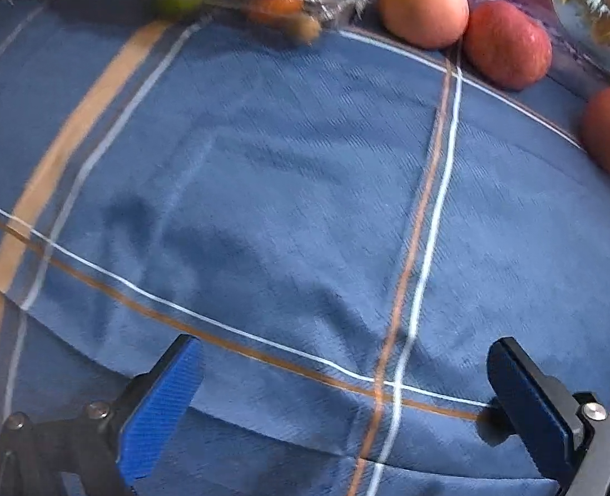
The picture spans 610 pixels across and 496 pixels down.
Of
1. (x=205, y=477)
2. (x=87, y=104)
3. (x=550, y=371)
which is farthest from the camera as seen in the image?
(x=87, y=104)

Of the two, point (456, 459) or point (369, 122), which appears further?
point (369, 122)

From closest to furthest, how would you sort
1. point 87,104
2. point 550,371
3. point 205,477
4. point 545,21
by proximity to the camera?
point 205,477
point 550,371
point 87,104
point 545,21

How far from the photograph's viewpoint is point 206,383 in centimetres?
14.3

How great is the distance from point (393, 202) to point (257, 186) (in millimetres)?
74

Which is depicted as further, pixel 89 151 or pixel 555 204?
pixel 555 204

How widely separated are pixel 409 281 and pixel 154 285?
0.127m

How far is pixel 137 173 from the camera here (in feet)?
0.555

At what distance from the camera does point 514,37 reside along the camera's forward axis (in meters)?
0.184

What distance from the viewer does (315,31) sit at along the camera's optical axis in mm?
198

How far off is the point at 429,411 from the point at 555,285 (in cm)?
11.8

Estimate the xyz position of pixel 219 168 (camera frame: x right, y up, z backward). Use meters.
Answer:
(-0.046, 0.041, -0.174)

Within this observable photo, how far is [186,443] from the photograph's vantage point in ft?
0.439

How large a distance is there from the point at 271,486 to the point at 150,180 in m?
0.165

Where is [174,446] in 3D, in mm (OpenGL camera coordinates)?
(-64, -92, -133)

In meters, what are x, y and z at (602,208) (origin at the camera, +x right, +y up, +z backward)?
(0.240, 0.030, -0.198)

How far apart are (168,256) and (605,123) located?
0.334m

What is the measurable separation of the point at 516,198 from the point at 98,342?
25.6cm

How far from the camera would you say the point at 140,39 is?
0.662 ft

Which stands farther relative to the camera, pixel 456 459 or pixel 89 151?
pixel 89 151

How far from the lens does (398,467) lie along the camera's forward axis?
13.9cm

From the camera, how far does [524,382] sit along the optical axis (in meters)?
0.076

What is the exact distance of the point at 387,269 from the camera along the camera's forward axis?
16.9cm
